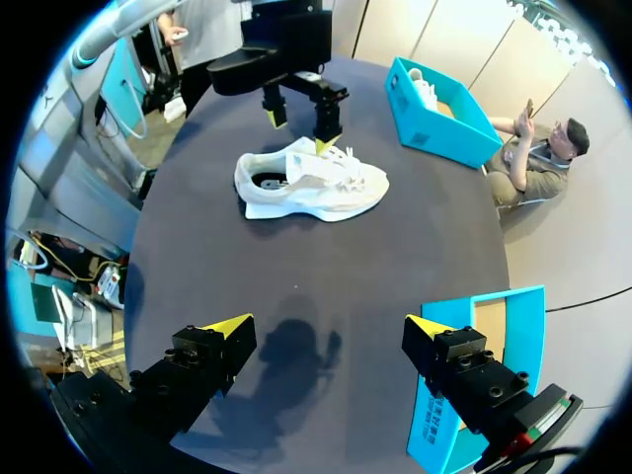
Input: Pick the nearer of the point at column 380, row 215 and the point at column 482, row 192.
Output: the point at column 380, row 215
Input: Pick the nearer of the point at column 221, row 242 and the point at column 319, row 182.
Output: the point at column 319, row 182
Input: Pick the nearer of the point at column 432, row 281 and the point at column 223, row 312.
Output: the point at column 223, row 312
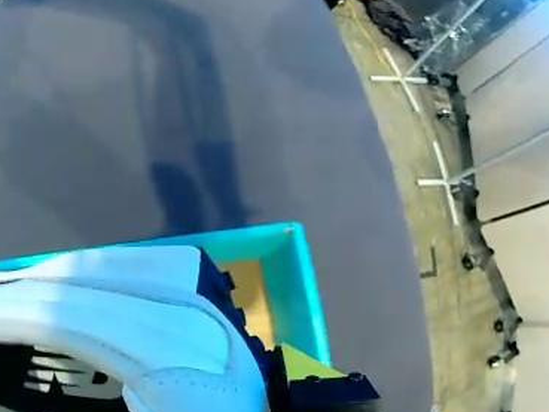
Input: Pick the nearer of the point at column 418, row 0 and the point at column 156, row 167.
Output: the point at column 156, row 167
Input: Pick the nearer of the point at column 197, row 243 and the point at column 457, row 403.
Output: the point at column 197, row 243
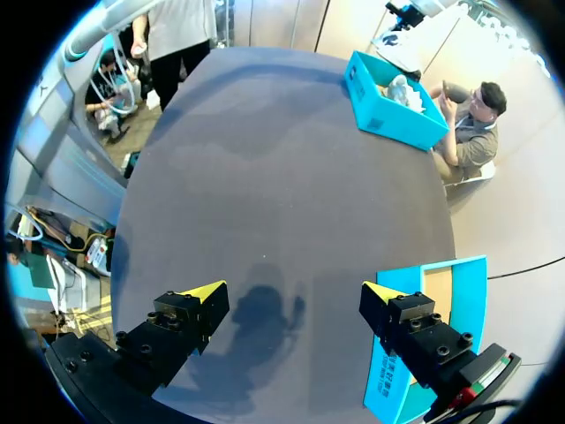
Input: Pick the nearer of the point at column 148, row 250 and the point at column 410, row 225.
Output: the point at column 148, row 250
